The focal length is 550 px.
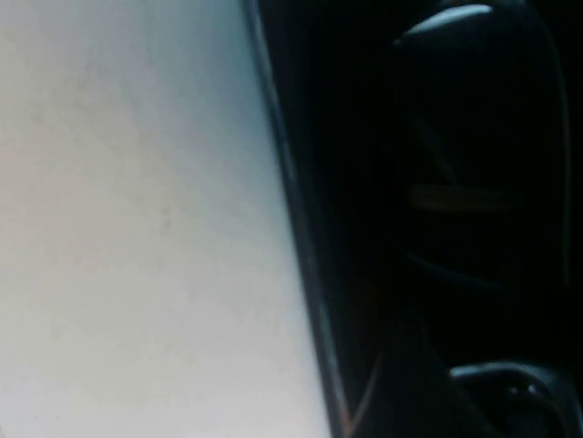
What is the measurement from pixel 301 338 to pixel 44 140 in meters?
0.08

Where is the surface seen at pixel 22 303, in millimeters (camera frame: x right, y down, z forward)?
(-66, 18, 137)

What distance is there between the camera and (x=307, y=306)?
13.7cm

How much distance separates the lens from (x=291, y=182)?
134 millimetres

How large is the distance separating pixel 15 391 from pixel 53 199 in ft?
0.16

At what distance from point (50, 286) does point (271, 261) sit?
5.5cm

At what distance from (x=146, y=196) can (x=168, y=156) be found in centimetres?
1.1

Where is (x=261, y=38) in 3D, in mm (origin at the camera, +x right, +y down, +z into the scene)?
(-7, -45, 130)

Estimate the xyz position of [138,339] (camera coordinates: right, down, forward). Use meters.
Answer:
(-0.038, 0.027, 0.139)

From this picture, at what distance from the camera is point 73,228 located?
0.14m

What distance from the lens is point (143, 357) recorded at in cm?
13.9

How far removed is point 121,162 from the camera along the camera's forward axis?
13.3 centimetres

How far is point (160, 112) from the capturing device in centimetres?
13.1

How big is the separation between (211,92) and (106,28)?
28 millimetres

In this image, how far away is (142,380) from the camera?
14.0 cm

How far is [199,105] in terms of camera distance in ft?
0.43

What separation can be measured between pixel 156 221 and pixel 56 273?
0.03 meters

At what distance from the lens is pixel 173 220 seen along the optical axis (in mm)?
135
